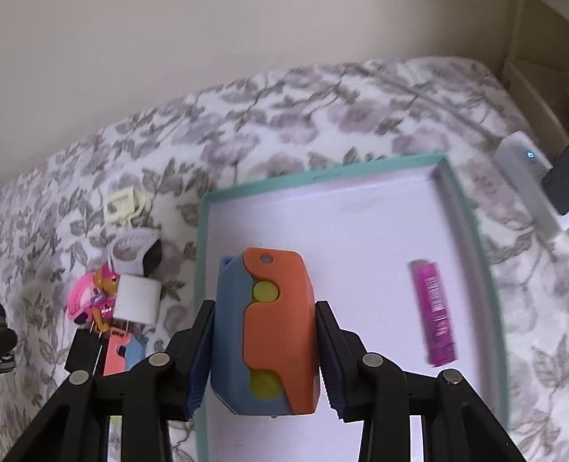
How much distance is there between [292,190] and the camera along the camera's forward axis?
0.823 feet

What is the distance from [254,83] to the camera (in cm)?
36.2

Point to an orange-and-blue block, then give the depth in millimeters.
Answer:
(267, 331), 97 millimeters

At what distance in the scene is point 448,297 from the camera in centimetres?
19.1

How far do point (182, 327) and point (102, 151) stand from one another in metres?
0.36

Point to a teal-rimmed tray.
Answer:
(205,277)

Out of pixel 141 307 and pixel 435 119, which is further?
pixel 435 119

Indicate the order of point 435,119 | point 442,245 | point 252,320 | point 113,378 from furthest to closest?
point 435,119 → point 442,245 → point 252,320 → point 113,378

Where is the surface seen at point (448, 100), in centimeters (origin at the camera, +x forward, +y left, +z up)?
(28.0, -21.2, 16.5)

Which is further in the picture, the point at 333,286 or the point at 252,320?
the point at 333,286

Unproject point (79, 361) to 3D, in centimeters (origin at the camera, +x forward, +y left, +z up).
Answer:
(19.8, 20.2, -13.1)

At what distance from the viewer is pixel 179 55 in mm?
342

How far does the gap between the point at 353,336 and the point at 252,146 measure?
25.6 centimetres

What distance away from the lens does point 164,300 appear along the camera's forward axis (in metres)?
0.24

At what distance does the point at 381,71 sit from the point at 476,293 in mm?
305

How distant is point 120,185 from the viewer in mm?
326

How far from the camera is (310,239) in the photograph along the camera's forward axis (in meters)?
0.24

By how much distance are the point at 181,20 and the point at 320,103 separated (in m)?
0.24

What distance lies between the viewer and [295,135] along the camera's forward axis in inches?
11.70
